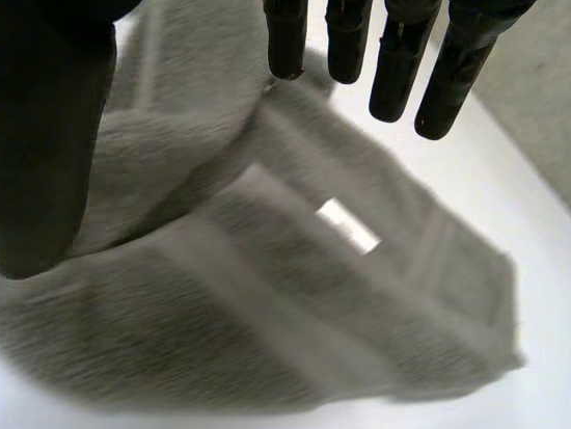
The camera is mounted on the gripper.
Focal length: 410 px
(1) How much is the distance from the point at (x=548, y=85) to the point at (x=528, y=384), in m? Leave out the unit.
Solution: 0.536
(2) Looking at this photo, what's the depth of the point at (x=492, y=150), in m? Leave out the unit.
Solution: 0.620
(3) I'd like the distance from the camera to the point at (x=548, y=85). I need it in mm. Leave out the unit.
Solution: 666
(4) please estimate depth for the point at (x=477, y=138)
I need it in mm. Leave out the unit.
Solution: 613
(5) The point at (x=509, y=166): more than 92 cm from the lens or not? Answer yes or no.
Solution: No.
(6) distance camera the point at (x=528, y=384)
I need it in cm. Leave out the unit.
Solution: 32.0
